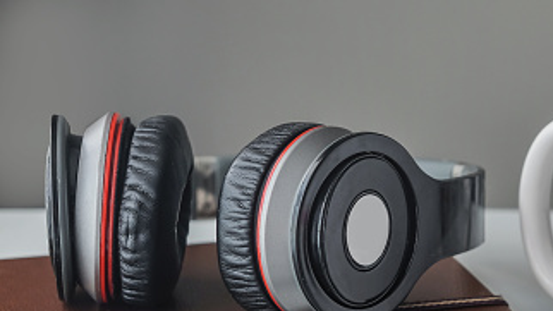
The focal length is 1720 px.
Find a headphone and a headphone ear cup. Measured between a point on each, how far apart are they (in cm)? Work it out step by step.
Headphone: at (265, 217), depth ≈ 58.9 cm
Headphone ear cup: at (246, 219), depth ≈ 59.2 cm
Difference in the image plane ≈ 0.7 cm
Depth difference = 59.2 − 58.9 = 0.3 cm
Total distance = √(difference in the image plane² + depth difference²) = √(0.7² + 0.3²) = 0.8 cm
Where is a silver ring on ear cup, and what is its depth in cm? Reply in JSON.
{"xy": [287, 220], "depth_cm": 59.1}
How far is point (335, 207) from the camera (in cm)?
59.6
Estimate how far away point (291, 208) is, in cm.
59.1
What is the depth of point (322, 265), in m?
0.595
